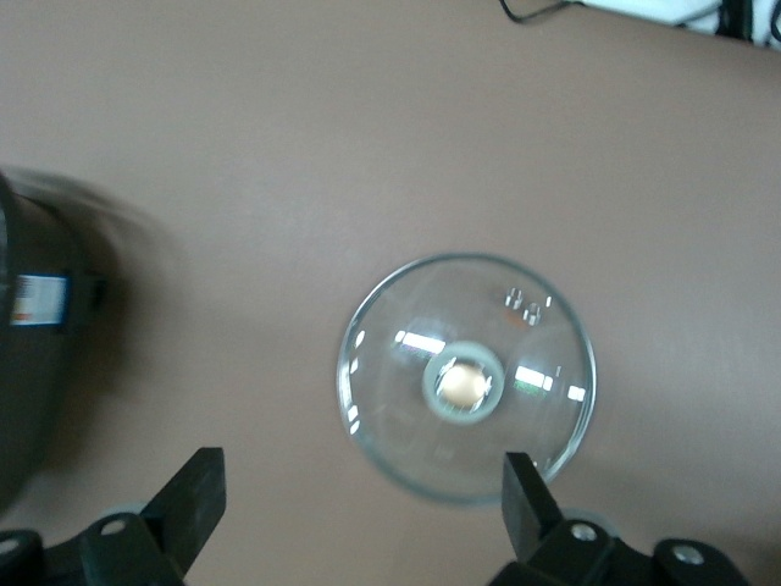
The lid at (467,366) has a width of 240 mm.
